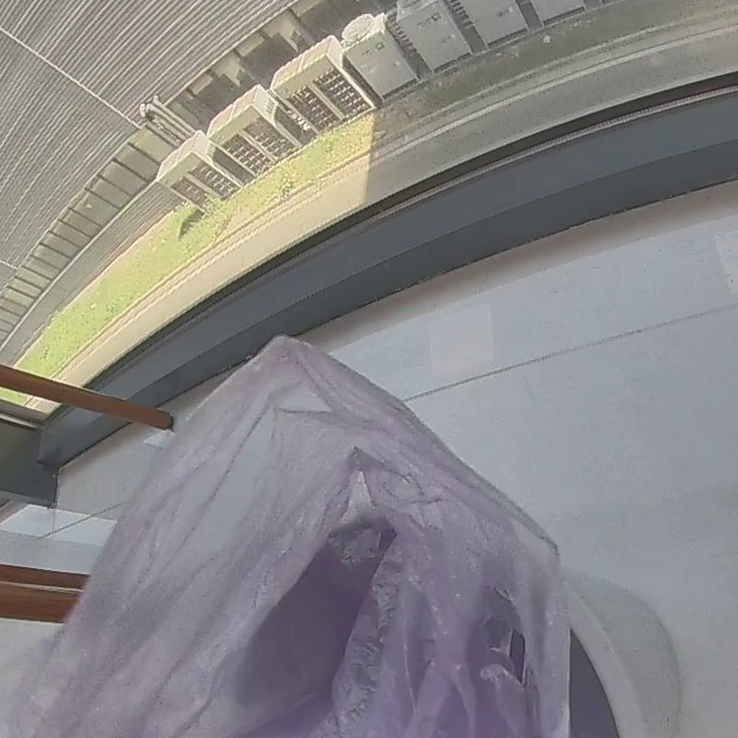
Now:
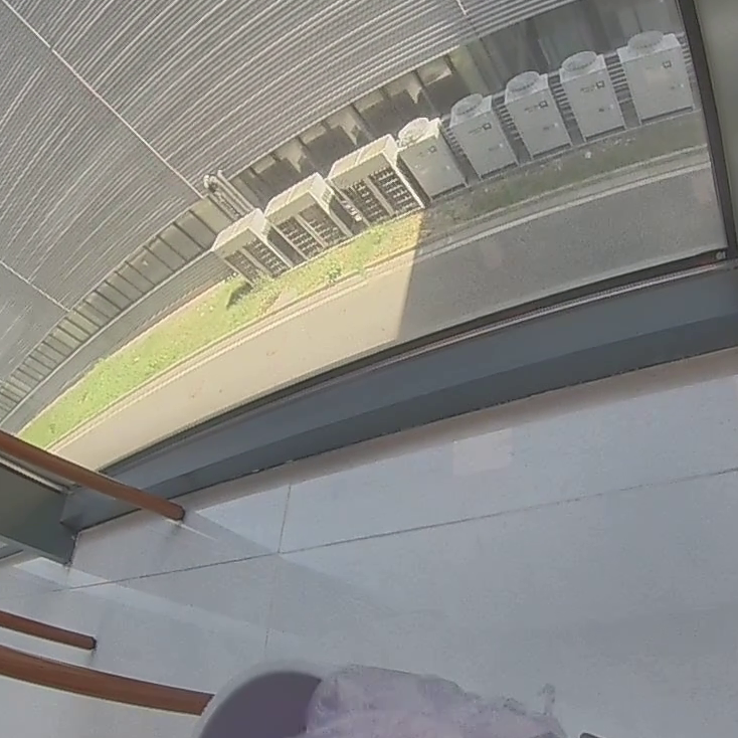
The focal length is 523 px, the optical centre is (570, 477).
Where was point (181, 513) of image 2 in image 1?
[169, 420]
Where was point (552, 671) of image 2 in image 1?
[632, 521]
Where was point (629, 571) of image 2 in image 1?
[708, 404]
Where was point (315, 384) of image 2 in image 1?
[308, 247]
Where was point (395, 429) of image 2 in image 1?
[409, 283]
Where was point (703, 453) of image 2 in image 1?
out of view
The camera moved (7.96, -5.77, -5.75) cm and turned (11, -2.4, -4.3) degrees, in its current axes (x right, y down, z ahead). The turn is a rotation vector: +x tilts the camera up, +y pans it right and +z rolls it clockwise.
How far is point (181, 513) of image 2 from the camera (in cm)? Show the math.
In image 1: (169, 420)
Lens distortion: too large to triangulate
Estimated depth ≈ 74.4 cm
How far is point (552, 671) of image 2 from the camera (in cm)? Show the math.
In image 1: (632, 521)
Lens distortion: small
Without the rotation = (632, 521) rotated by (-11, 2.4, 4.3) degrees = (650, 631)
Disparity in x = 650 - 552 = 98 px
Pixels from centre = 650 - 570 = 80 px
Depth = (focal length × move right - pixels from centre × move ahead) / disparity = (523 × 7.96 - 80 × (-5.75)) / 98 = (4163.08 - (-460)) / 98 = 4623.08 / 98 = 47.2 cm
